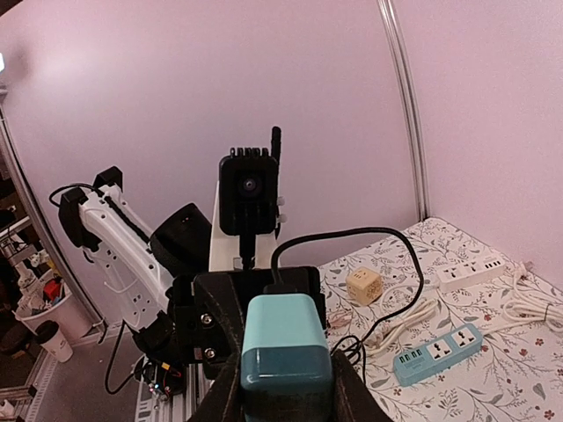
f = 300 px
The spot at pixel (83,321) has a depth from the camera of 28 inches.
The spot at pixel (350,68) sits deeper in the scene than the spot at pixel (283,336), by 24 inches.
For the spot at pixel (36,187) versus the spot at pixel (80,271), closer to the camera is the spot at pixel (36,187).
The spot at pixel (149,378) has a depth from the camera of 20 inches.
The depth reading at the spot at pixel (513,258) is 21 inches.
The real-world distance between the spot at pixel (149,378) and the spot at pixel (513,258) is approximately 33 inches.
